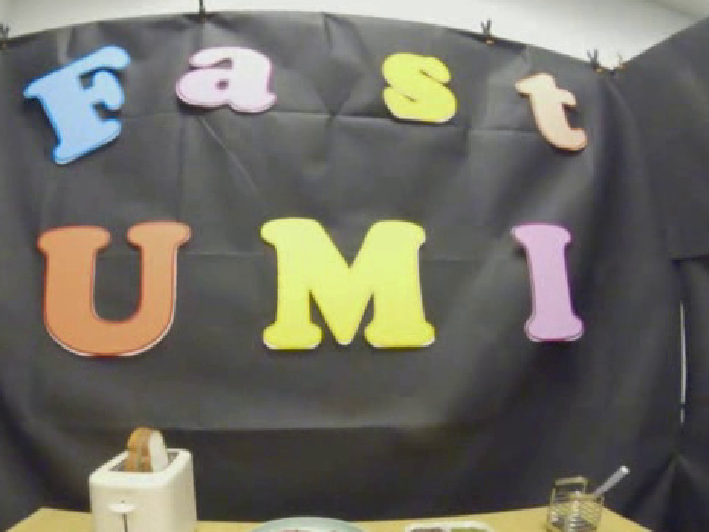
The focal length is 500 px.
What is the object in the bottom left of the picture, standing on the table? It is a white toaster with bread sticking out of the top.
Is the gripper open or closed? No gripper is visible.
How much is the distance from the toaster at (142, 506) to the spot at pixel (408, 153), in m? 0.973
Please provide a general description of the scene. Large, colorful letters spelling "Fast UMI" are arranged in two rows on a black cloth backdrop, which is held up by clips along its top edge. Below them, the far part of a light brown table is visible, holding a white toaster with bread in it, part of a round plate or dish, and a small wire basket with a utensil handle sticking out.
